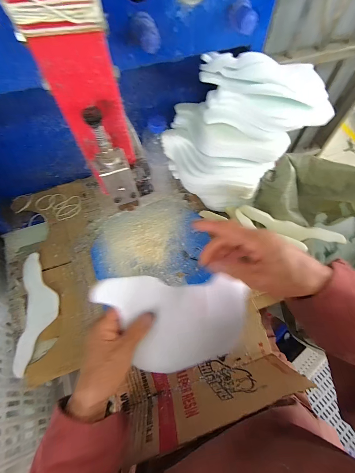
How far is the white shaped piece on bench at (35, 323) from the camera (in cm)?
49.3
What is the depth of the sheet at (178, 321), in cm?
31.9
